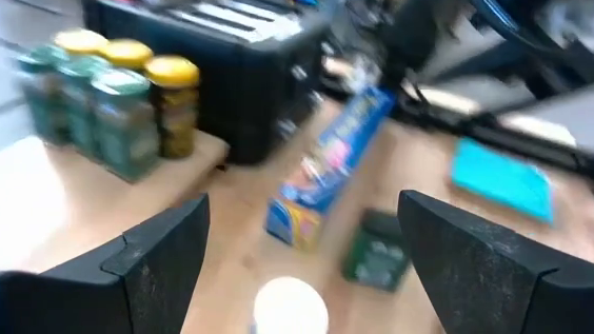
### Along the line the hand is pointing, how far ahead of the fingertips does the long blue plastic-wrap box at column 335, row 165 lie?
0.285 m in the pointing direction.

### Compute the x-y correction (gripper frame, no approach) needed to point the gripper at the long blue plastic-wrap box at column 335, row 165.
Move the gripper 0.069 m to the right and 0.107 m down.

